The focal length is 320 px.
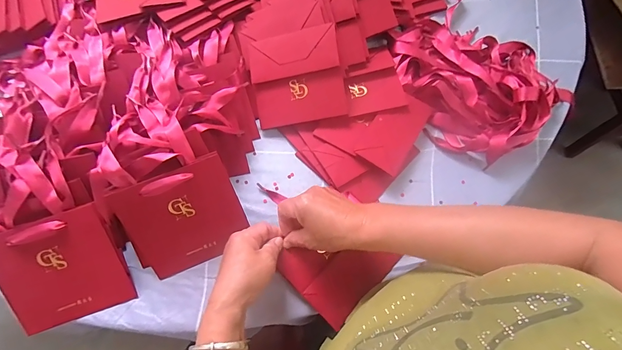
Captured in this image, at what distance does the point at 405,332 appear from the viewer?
0.768ft

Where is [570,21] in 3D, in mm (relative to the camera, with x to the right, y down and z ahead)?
(485, -288, 598)

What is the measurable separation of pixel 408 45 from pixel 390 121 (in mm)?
150

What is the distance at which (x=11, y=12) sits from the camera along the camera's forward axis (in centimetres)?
57.3

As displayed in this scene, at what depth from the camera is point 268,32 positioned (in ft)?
1.701

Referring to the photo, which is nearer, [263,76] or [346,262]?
[346,262]

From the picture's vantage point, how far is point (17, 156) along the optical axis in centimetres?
39.8

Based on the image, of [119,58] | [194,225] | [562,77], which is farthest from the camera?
[562,77]

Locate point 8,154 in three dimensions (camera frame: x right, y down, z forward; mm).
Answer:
(-377, -26, 399)

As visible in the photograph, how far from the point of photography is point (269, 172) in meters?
0.498

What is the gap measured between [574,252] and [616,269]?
2.7cm

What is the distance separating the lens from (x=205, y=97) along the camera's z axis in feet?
1.514

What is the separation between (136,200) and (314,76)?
11.85 inches

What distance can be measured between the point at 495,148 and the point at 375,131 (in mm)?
173

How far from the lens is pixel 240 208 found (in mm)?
445

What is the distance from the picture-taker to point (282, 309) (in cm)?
43.0

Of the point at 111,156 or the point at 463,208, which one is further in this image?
the point at 111,156

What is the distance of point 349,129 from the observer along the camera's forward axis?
499 mm

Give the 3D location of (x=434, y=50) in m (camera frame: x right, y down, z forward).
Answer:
(0.214, -0.215, 0.554)

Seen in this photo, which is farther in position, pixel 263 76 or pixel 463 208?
pixel 263 76

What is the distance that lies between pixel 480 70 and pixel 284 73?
315mm

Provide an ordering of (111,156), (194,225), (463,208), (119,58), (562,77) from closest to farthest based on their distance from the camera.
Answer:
(463,208) < (111,156) < (194,225) < (119,58) < (562,77)

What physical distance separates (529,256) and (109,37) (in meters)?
0.623
